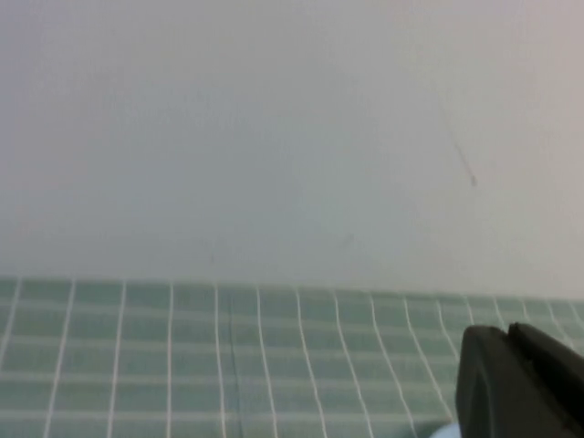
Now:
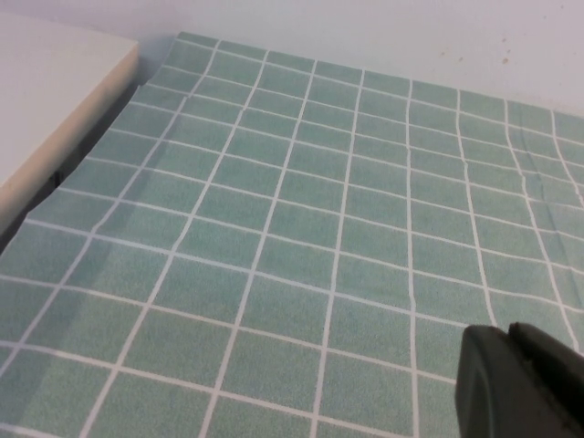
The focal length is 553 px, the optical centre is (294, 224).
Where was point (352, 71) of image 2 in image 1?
[64, 285]
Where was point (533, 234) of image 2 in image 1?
out of view
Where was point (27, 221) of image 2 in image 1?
out of view
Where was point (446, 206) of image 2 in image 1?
out of view
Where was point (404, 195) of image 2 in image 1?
out of view
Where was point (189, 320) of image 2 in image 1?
out of view
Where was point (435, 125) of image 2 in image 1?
[148, 344]
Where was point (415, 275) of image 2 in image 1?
out of view
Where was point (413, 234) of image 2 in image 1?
out of view
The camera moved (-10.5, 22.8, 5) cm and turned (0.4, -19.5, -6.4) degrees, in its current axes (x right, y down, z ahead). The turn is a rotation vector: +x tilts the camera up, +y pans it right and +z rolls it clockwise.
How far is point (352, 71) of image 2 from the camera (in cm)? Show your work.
Match in image 1: (64, 285)
Lens distortion: small
With the camera's turn undone = (64, 285) rotated by (-0.4, 19.5, 6.4) degrees = (259, 270)
Shift in y = 270 - 71 = 199 px
Pixels from centre = 270 - 224 = 46 px
Depth = (focal length * move down - pixels from centre * move ahead) / shift = (553 * 22.8 - 46 * 5) / 199 = (12608.4 - 230) / 199 = 12378.4 / 199 = 62.2 cm
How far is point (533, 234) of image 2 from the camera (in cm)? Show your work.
Match in image 1: out of view, so can't triangulate
Depth: about 45.6 cm
